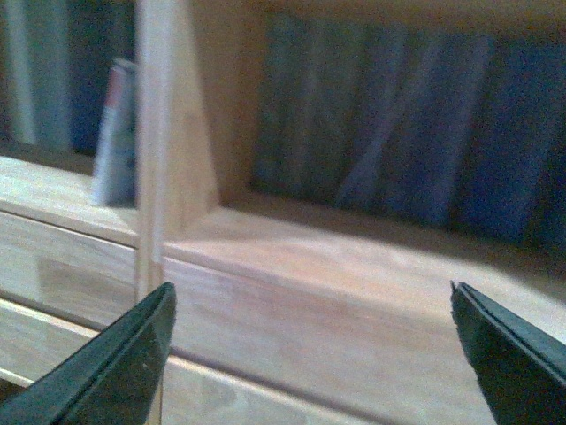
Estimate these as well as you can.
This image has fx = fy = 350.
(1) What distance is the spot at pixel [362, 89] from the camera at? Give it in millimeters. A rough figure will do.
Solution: about 636 mm
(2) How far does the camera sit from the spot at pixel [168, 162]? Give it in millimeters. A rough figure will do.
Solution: about 388 mm
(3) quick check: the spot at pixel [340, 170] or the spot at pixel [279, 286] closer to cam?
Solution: the spot at pixel [279, 286]
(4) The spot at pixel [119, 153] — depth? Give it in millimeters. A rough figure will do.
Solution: about 415 mm
